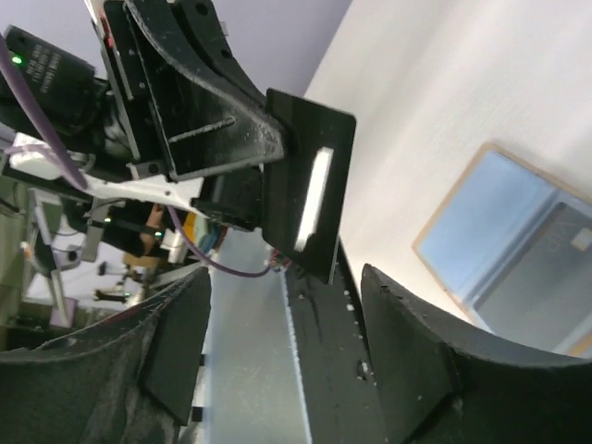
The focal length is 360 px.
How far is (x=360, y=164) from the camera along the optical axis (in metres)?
0.44

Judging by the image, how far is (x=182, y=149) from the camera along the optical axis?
0.21 meters

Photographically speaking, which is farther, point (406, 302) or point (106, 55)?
point (106, 55)

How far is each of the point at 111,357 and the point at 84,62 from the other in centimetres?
25.4

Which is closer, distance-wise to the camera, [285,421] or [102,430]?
[102,430]

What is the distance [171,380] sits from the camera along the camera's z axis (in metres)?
0.10

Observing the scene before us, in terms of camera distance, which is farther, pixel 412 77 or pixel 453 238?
pixel 412 77

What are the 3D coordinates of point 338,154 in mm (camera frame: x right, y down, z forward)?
(17, -28, 145)

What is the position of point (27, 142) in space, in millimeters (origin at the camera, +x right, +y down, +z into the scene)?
(-313, -96, 417)

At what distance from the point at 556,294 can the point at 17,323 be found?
3673 millimetres

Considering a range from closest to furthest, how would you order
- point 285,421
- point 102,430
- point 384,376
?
point 102,430 < point 384,376 < point 285,421

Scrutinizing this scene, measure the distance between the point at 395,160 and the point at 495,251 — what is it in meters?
0.16

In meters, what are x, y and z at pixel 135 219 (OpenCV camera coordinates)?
(-0.656, -0.022, 1.476)

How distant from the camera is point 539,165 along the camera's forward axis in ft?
0.76

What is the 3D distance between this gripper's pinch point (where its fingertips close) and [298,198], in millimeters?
38

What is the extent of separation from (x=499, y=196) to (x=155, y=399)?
0.800ft

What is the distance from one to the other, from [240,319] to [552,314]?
548 millimetres

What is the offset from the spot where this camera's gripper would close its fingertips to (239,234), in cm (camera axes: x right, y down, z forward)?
(-12.9, 0.2, 70.2)

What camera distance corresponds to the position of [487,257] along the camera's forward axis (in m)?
0.24

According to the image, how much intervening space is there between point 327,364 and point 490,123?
27.7 centimetres

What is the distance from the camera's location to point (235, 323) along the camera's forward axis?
0.69 meters

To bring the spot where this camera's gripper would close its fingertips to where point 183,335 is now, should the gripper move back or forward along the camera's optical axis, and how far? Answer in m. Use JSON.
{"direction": "back", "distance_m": 0.041}

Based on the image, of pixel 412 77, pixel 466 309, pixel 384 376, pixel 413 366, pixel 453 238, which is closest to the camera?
pixel 413 366

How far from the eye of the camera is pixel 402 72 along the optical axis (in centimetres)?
40.3

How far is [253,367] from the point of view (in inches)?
22.04

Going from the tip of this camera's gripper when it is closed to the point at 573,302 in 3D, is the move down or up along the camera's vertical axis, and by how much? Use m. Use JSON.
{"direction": "down", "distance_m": 0.021}

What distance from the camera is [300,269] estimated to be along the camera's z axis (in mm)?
499
